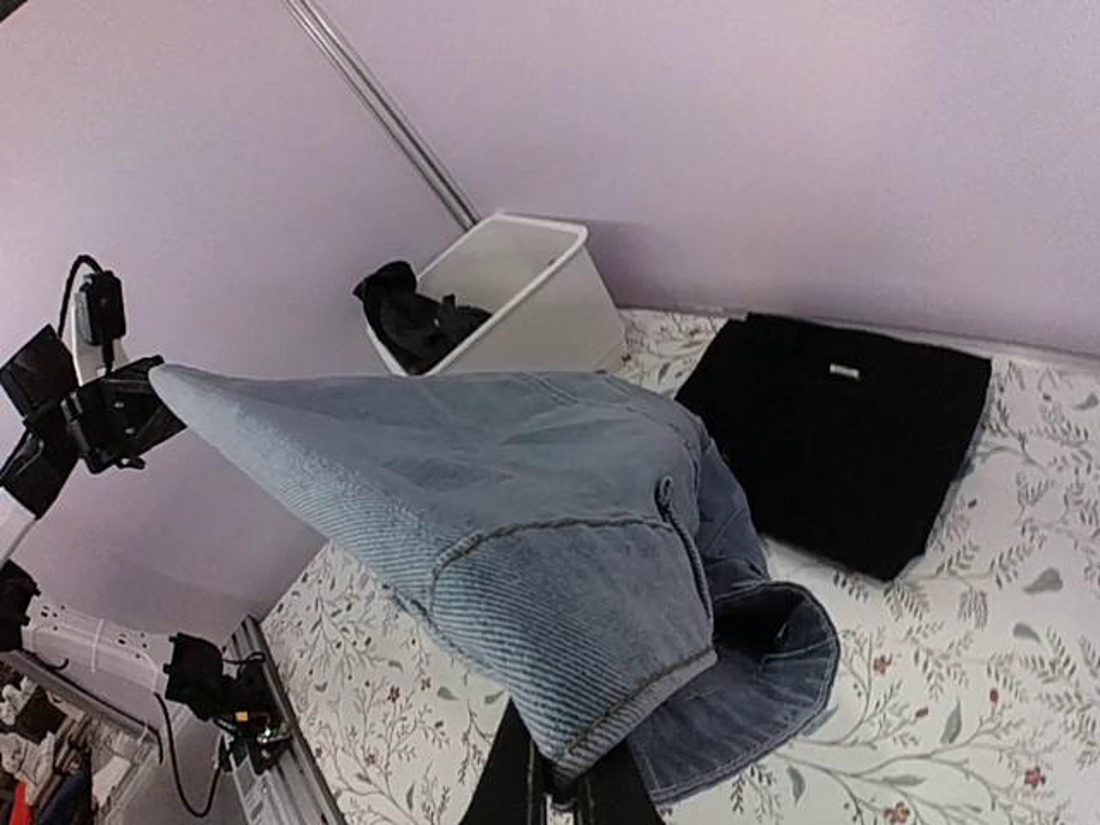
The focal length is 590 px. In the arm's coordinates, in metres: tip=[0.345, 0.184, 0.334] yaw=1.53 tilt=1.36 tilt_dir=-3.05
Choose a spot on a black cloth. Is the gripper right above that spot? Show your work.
Black cloth: pixel (843, 428)
Going straight down, the gripper lands at: (560, 709)
Offset right in the image ≈ 0.104 m
Offset up in the image ≈ 0.305 m
Image right, in the arm's axes = (cos(yaw), sin(yaw)) = (cos(1.53), sin(1.53)) = (0.041, 0.999)
Image up, in the arm's axes = (-sin(yaw), cos(yaw)) = (-0.999, 0.041)
Move = offset right * image right + offset up * image up = 0.104 * (0.041, 0.999) + 0.305 * (-0.999, 0.041) = (-0.300, 0.116) m
Target = tip + move = (0.345, 0.184) + (-0.300, 0.116) = (0.045, 0.300) m
Distance to move = sqrt((-0.300)^2 + 0.116^2) = 0.322 m
Lined up (within 0.02 m)? 0.322 >= 0.02, so no
